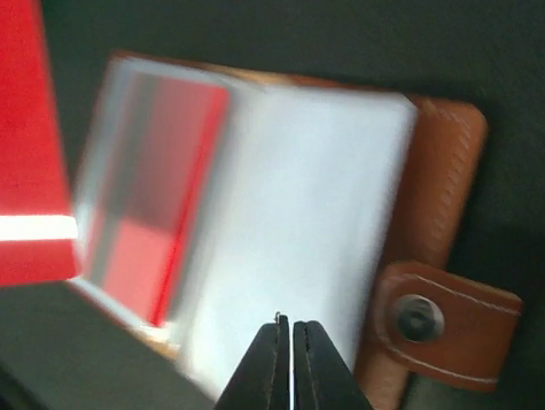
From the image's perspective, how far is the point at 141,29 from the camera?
0.196 m

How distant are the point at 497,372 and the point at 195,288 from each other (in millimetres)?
91

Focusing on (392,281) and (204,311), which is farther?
(204,311)

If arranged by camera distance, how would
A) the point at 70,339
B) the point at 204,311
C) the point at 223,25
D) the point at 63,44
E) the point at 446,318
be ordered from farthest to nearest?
the point at 63,44 → the point at 70,339 → the point at 223,25 → the point at 204,311 → the point at 446,318

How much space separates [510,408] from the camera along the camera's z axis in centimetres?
10.4

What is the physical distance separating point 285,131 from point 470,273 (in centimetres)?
6.3

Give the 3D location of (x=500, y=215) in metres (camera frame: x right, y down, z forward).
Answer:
(0.056, 0.002, 0.108)

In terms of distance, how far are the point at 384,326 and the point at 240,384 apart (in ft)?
0.140

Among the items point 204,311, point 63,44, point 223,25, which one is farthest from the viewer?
point 63,44

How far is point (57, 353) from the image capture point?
0.206 metres

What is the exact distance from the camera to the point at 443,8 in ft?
0.398

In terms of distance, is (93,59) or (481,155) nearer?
(481,155)

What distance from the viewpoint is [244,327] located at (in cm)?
13.3

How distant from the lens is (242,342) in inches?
5.27

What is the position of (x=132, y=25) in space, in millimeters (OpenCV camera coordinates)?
(-63, -81, 200)

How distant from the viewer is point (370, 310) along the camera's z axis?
0.339 ft

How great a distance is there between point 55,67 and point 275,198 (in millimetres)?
170

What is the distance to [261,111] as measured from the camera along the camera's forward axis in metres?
0.139

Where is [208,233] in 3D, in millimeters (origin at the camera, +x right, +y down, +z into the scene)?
(-21, 9, 148)

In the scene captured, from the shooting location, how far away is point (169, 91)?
16.5 centimetres

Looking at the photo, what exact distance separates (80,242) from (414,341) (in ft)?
0.476

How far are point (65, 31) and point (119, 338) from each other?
0.523ft

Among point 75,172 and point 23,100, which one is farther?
point 75,172
